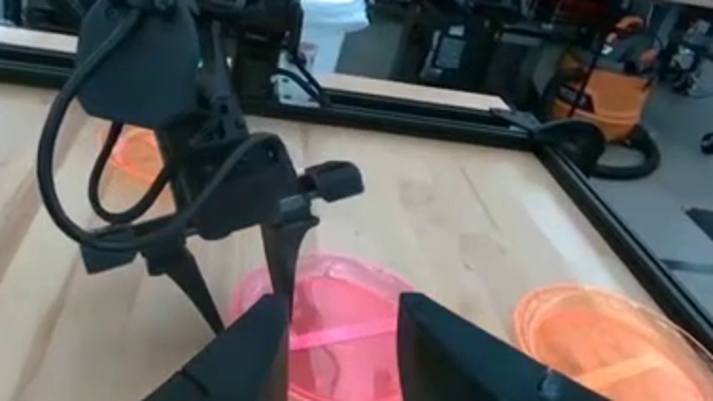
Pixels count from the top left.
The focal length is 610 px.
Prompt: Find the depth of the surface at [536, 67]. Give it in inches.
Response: roughly 122.4 in

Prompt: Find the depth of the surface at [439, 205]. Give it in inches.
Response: roughly 24.7 in

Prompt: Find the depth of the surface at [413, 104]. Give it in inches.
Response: roughly 31.6 in

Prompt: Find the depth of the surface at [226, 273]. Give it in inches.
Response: roughly 18.0 in

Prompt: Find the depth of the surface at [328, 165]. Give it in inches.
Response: roughly 16.0 in

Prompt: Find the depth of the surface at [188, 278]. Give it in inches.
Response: roughly 14.6 in

